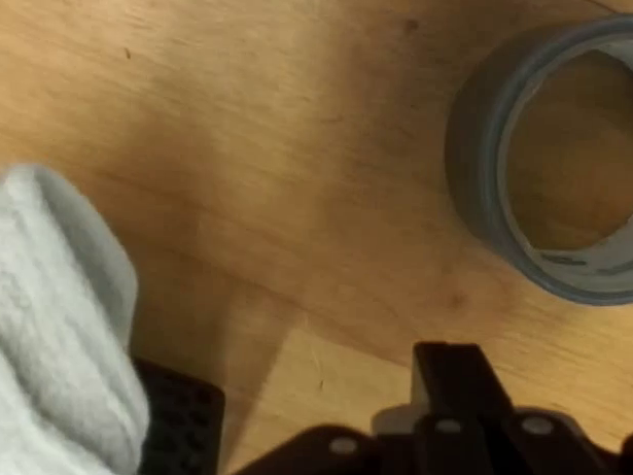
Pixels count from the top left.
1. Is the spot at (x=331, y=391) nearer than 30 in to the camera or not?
Yes
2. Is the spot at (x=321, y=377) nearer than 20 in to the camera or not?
Yes
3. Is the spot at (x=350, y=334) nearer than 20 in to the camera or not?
Yes
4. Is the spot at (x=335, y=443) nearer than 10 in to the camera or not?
Yes
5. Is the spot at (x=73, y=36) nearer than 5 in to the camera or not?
No
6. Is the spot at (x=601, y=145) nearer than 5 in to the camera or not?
No
